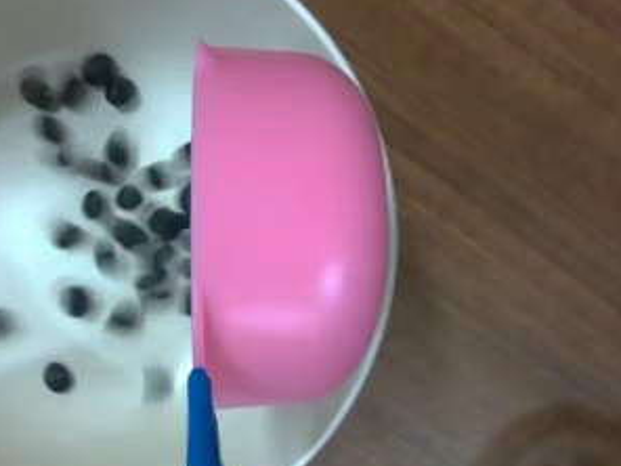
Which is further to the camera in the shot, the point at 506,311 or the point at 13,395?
the point at 506,311

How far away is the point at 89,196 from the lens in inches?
8.80

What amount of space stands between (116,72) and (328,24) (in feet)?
0.329

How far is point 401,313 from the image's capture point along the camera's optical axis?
0.974ft

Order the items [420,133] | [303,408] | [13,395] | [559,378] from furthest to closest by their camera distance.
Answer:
[559,378] > [420,133] > [13,395] > [303,408]

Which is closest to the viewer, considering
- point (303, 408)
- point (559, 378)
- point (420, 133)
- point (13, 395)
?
point (303, 408)

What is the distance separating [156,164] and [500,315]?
167 mm

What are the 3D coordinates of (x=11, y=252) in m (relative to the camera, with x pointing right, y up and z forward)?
(-0.101, -0.007, 0.218)

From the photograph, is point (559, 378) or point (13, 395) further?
point (559, 378)

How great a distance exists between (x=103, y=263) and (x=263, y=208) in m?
0.134

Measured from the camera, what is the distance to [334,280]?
4.31 inches

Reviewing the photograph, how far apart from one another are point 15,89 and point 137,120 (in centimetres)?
4.1

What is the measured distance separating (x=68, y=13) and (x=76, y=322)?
10.0 cm

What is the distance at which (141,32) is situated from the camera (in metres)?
0.205

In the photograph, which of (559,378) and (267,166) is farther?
(559,378)

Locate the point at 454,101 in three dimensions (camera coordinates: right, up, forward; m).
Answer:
(0.059, 0.054, 0.299)

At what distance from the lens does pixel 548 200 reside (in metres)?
0.311

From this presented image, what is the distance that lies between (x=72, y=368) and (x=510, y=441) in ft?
0.647

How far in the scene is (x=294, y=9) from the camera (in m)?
0.174

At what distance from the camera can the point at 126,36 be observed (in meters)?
0.208

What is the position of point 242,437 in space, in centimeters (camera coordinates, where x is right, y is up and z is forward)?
(-2.1, -6.1, 19.9)

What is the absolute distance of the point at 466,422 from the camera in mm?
306

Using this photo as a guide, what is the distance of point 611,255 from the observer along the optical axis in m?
0.320
